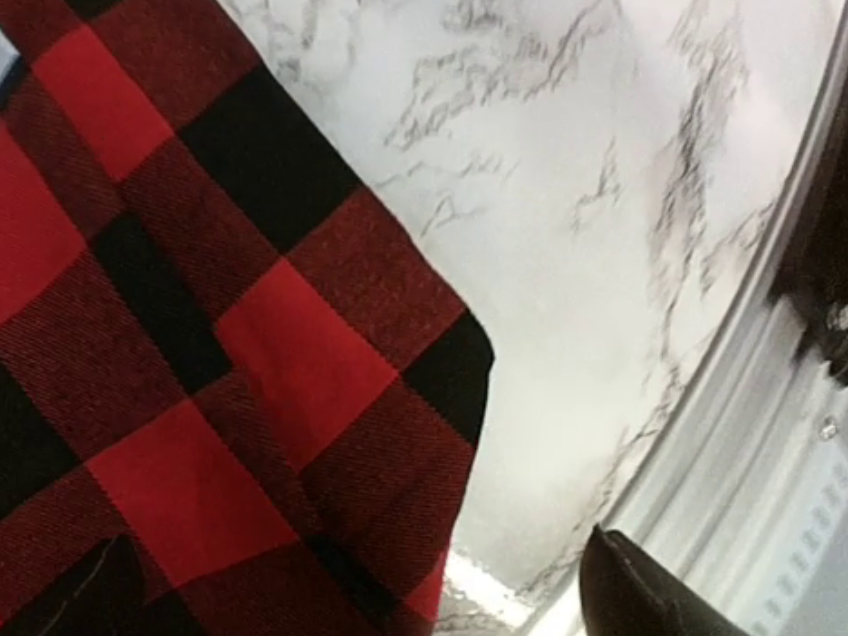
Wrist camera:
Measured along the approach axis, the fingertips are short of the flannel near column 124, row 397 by 0.036 meters.
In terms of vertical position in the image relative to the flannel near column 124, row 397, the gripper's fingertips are further down.
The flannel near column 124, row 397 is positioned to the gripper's left.
